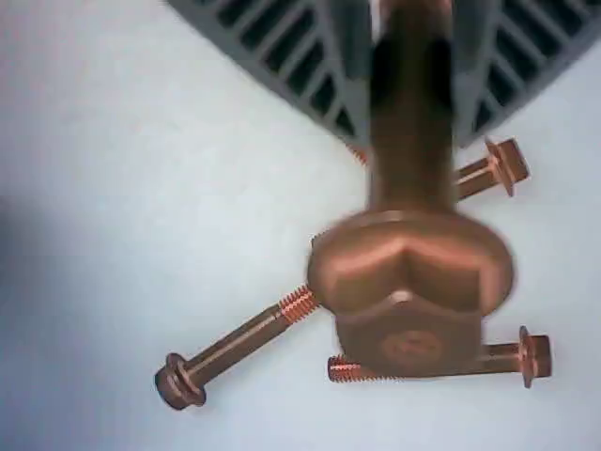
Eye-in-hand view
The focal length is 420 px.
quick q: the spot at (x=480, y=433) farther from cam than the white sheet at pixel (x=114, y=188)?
Nope
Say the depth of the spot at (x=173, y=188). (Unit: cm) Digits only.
32.4
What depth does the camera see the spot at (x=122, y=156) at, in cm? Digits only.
33.0
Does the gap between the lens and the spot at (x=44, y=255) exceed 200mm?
Yep
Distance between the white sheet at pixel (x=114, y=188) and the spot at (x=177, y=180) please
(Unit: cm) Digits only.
4.9
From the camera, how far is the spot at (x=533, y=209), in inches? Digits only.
11.9
